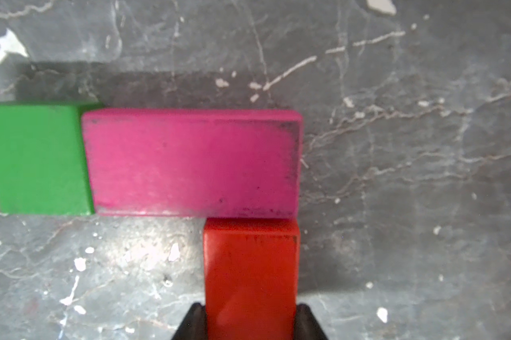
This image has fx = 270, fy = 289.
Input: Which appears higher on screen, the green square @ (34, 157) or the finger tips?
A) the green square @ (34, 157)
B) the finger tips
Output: A) the green square @ (34, 157)
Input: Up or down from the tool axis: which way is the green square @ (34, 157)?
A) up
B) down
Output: A) up
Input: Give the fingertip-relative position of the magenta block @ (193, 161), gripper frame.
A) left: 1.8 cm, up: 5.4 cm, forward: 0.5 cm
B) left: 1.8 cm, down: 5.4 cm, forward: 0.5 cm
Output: A) left: 1.8 cm, up: 5.4 cm, forward: 0.5 cm
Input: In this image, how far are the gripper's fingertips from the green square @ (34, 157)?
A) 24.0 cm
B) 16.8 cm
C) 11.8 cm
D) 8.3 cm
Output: D) 8.3 cm
